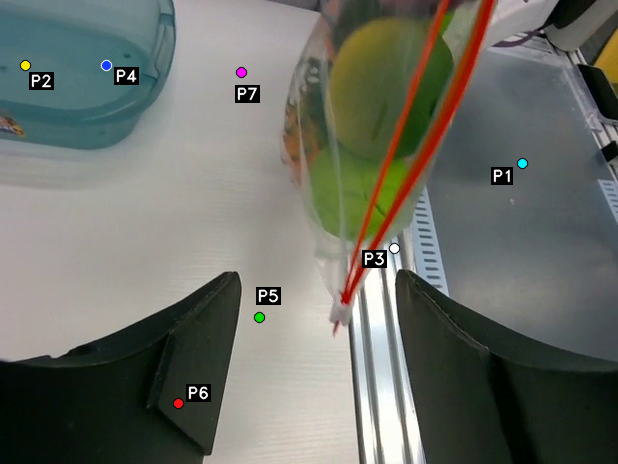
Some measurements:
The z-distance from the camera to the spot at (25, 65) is 17.4 inches.
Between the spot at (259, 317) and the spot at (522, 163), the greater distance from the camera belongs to the spot at (522, 163).
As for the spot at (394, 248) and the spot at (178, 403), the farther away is the spot at (394, 248).
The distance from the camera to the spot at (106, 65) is 18.7 inches.
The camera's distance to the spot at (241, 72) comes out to 20.9 inches.
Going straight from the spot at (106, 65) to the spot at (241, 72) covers 6.8 inches.
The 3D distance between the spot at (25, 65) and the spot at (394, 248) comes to 19.4 inches.
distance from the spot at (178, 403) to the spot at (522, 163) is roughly 25.6 inches
